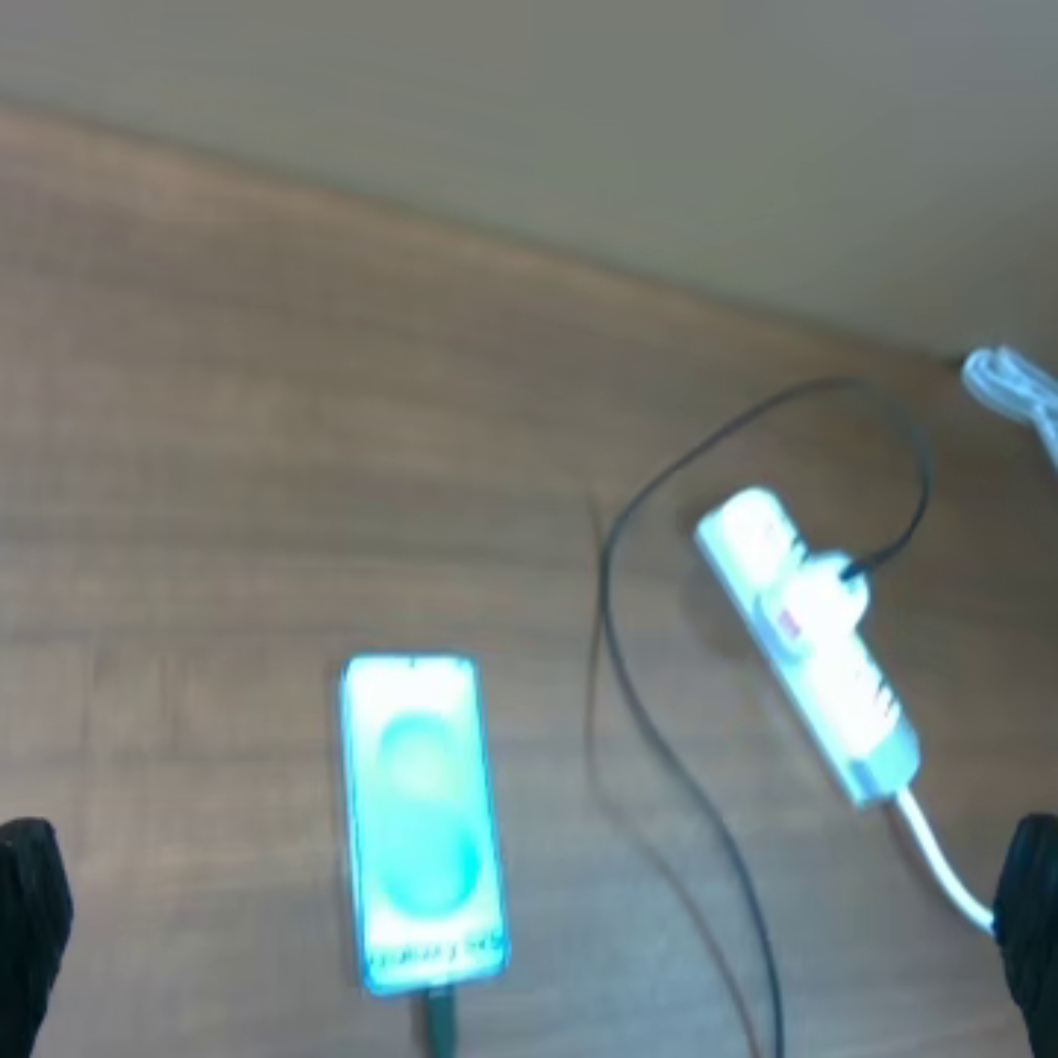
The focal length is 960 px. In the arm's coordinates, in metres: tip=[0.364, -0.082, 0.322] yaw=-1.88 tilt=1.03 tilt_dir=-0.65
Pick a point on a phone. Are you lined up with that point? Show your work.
Phone: pixel (421, 809)
Going straight down, the gripper lands at: (89, 984)
Gap right in the picture ≈ 0.127 m
Gap up in the picture ≈ 0.077 m
Picture right, in the arm's axes = (cos(yaw), sin(yaw)) = (cos(-1.88), sin(-1.88)) = (-0.304, -0.953)
Picture up, in the arm's axes = (-sin(yaw), cos(yaw)) = (0.953, -0.304)
Move = gap right * picture right + gap up * picture up = 0.127 * (-0.304, -0.953) + 0.077 * (0.953, -0.304) = (0.035, -0.144) m
Goal = tip + move = (0.364, -0.082) + (0.035, -0.144) = (0.399, -0.226) m
Length of the move = sqrt(0.035^2 + (-0.144)^2) = 0.148 m
Lined up (within 0.02 m)? 0.148 >= 0.02, so no
